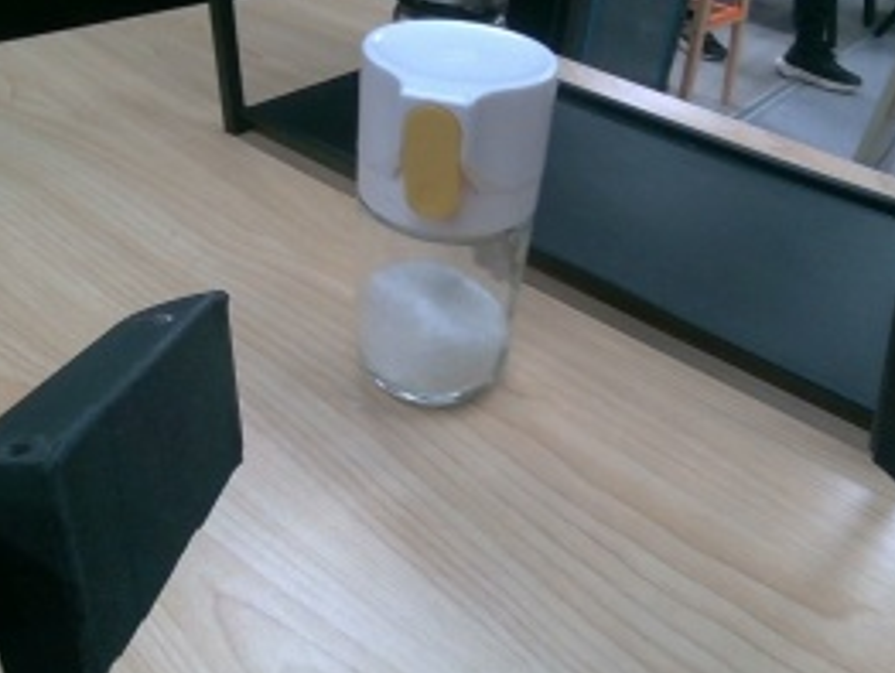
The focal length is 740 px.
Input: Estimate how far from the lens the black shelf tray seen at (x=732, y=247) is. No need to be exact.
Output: about 37 cm
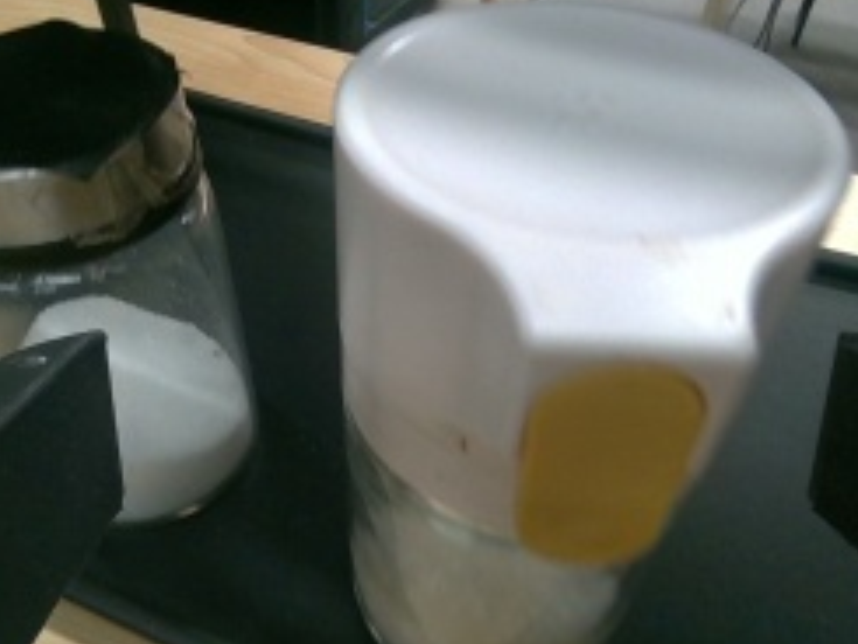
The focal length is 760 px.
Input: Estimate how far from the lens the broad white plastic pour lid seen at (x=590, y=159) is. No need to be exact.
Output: about 8 cm
